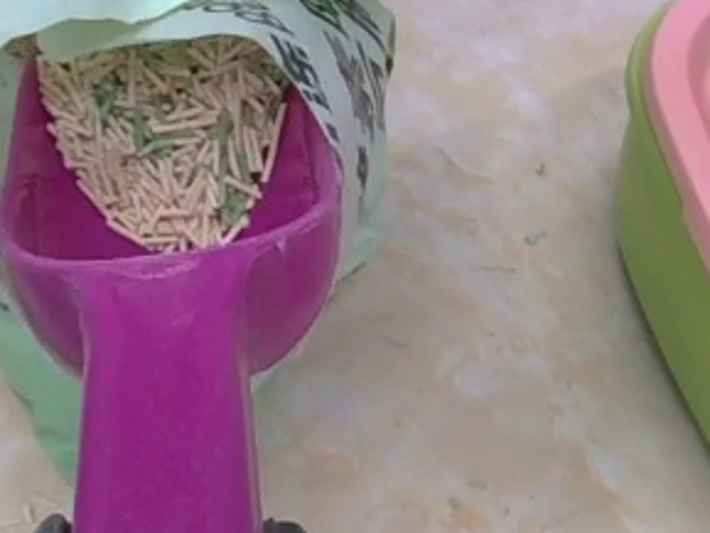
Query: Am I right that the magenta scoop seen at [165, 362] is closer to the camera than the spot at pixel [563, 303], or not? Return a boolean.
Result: True
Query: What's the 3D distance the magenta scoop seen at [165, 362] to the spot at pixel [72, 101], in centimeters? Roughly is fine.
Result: 7 centimeters.
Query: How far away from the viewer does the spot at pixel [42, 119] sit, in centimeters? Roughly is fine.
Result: 19 centimeters.
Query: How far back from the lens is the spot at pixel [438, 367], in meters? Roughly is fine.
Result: 0.40 meters.
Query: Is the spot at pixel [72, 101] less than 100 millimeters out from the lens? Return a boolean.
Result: False
